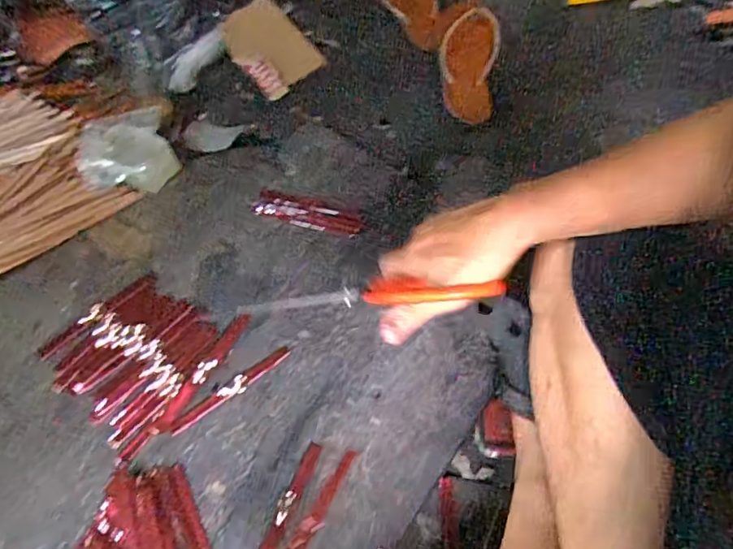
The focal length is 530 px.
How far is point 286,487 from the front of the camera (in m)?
0.521

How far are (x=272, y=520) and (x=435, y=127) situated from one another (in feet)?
1.798

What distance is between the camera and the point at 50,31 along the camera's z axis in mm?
818

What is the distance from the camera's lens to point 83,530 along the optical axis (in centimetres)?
49.4

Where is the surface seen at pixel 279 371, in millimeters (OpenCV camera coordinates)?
(-94, 105, 575)

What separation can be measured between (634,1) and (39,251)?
1.012 meters

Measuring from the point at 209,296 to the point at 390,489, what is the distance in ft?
0.959

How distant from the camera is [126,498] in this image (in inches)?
19.84

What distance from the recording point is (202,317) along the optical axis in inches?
23.69

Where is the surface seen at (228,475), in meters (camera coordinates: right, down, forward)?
(-0.136, 0.198, 0.525)

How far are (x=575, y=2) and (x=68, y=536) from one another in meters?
1.044

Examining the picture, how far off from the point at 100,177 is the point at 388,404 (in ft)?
1.603

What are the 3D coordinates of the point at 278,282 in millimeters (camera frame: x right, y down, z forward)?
(-104, 9, 630)

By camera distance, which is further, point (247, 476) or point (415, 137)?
point (415, 137)

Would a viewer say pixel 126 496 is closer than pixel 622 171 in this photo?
No

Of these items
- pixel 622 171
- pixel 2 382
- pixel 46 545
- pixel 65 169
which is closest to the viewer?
pixel 622 171

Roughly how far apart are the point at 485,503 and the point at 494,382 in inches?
4.69

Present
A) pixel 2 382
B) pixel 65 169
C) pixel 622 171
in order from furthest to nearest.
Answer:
pixel 65 169 > pixel 2 382 > pixel 622 171

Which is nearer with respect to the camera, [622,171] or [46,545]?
[622,171]

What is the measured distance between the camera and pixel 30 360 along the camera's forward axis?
588 millimetres

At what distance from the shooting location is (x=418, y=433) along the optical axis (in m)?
0.543

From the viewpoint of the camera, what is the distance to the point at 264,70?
0.816 meters

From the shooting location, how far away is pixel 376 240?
648 millimetres
